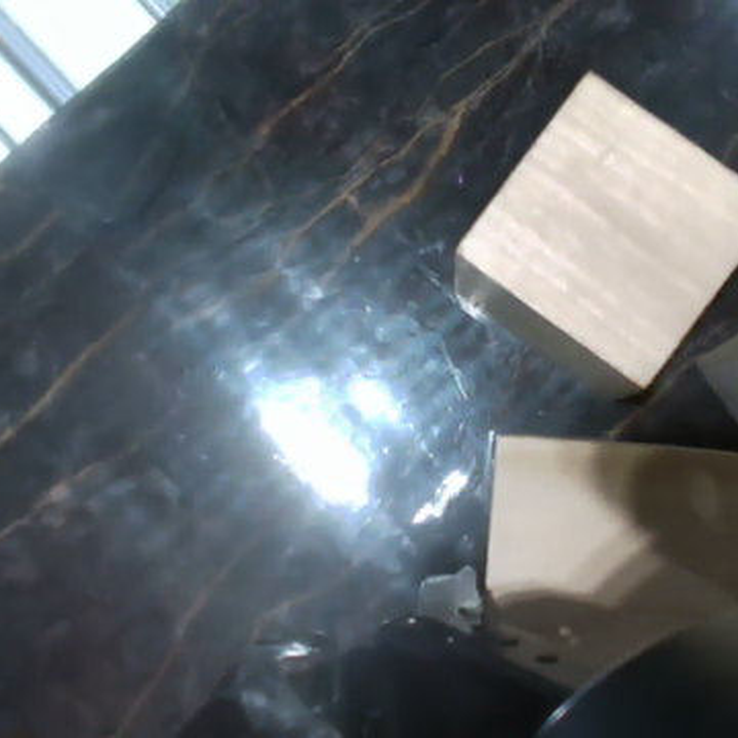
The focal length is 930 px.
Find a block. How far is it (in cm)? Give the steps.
Position in the image: (613, 234)
Edges: (513, 174), (700, 311)
Span in pixels = sqrt((700 - 513)^2 + (311 - 174)^2) = 232 px
True span: about 5.9 cm
Depth = focal length * true span / span in pixels = 930 * 5.9 / 232 = 23.7 cm
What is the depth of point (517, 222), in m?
0.238
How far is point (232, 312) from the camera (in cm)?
29.5
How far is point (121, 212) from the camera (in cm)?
29.8
